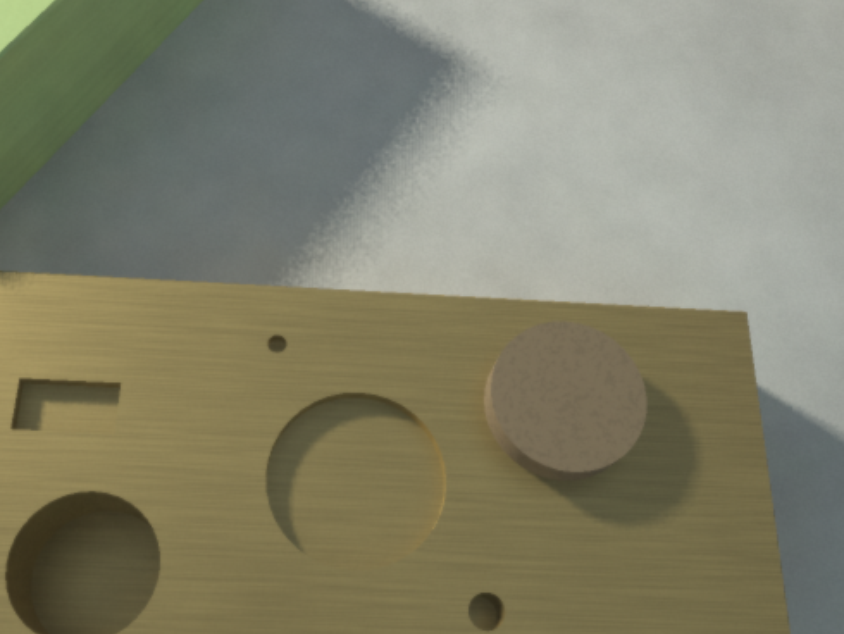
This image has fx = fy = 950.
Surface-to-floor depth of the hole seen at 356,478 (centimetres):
0.4
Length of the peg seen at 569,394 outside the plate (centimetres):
0.8
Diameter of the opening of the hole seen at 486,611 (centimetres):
0.8
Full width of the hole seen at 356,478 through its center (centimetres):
4.1
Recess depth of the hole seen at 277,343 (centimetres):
0.3
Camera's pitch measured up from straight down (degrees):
24
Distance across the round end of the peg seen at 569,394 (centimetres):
3.6
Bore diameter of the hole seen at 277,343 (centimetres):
0.4
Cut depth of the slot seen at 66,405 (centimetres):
0.4
